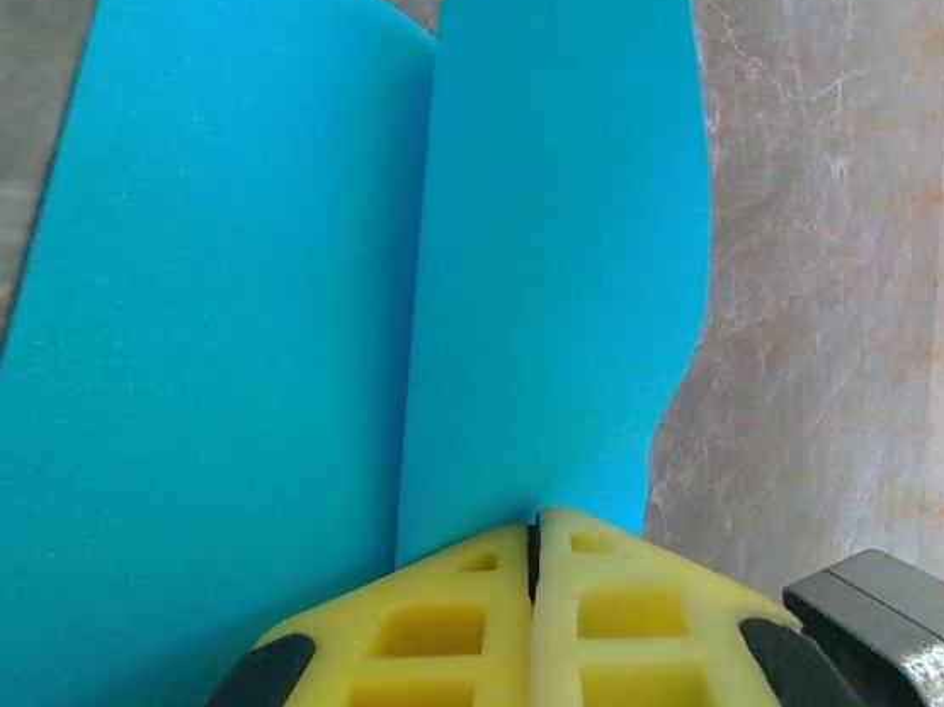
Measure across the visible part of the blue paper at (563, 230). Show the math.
Physical size ≈ 3.3 cm
Opposite edges: (421, 219), (708, 242)
Size in pixels = √((708 − 421)² + (242 − 219)²) = 288 px
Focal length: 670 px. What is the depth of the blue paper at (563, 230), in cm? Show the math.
Distance from the camera = focal length × physical size ÷ size in pixels = 670 × 3.3 ÷ 288 = 7.7 cm
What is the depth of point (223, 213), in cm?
6.2
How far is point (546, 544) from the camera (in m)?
0.079
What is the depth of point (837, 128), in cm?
25.4
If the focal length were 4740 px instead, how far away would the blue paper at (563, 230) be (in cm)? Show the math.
Distance from the camera = focal length × physical size ÷ size in pixels = 4740 × 3.3 ÷ 288 = 54.3 cm
